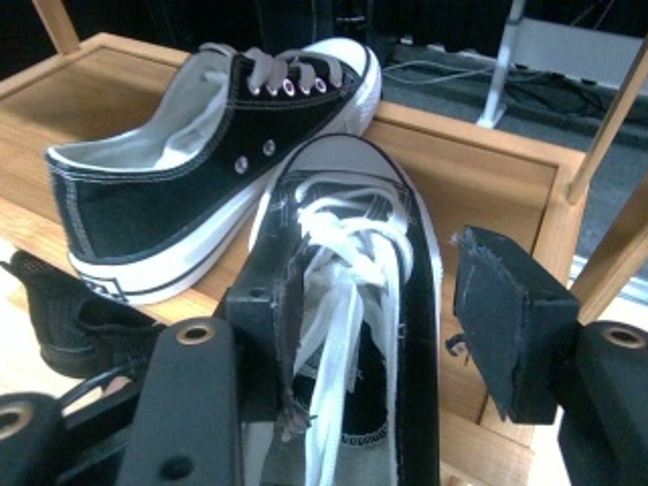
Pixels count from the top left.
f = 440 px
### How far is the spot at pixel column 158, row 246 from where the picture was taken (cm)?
Roughly 20.3 centimeters.

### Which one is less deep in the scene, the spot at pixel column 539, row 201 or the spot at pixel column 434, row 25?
Going with the spot at pixel column 539, row 201.

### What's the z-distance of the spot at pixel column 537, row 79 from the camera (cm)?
It's roughly 184.8 centimeters from the lens.

